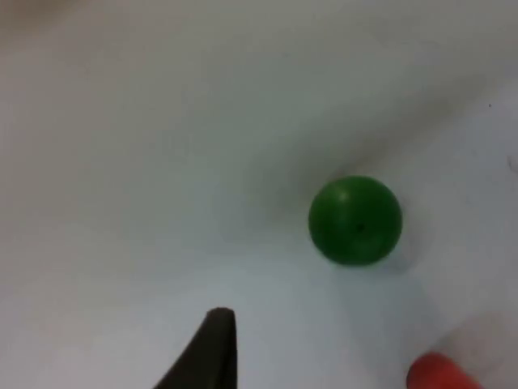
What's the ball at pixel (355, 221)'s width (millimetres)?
42 mm.

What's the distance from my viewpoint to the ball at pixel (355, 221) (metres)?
0.217 m.

